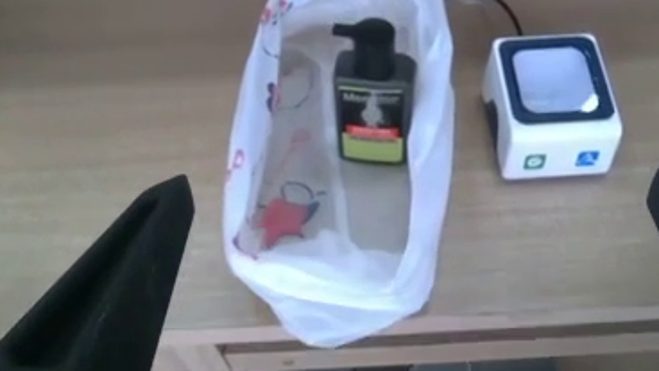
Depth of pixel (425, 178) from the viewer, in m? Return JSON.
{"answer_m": 0.423}
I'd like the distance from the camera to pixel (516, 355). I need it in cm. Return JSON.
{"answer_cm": 55.5}
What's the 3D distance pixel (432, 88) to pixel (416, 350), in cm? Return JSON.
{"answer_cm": 23.7}
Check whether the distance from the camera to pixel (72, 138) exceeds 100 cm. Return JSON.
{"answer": false}
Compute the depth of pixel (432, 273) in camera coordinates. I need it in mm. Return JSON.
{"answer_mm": 418}
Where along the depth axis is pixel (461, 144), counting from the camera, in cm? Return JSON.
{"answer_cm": 54.1}
